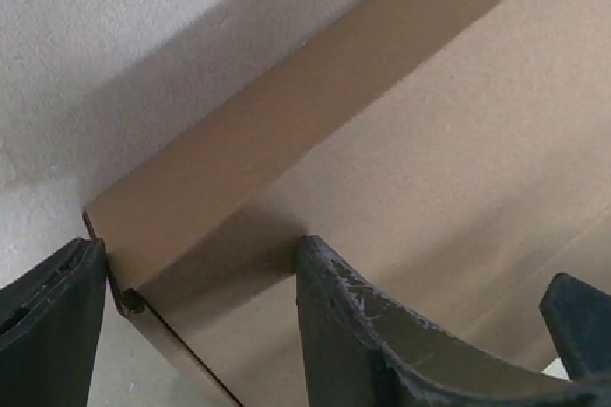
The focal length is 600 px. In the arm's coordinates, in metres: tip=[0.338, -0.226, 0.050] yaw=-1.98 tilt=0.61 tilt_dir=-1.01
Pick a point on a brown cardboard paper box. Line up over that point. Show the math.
Brown cardboard paper box: at (474, 136)
Going straight down, the gripper lands at: (198, 249)
Offset right in the picture ≈ 0.075 m
Offset up in the picture ≈ 0.023 m
Picture right, in the arm's axes = (cos(yaw), sin(yaw)) = (cos(-1.98), sin(-1.98)) = (-0.398, -0.917)
Picture up, in the arm's axes = (-sin(yaw), cos(yaw)) = (0.917, -0.398)
Move = offset right * picture right + offset up * picture up = 0.075 * (-0.398, -0.917) + 0.023 * (0.917, -0.398) = (-0.009, -0.078) m
Goal = tip + move = (0.338, -0.226) + (-0.009, -0.078) = (0.329, -0.304) m
Distance to move = sqrt((-0.009)^2 + (-0.078)^2) = 0.079 m
Lined up before the move (within 0.02 m)? 0.079 >= 0.02, so no
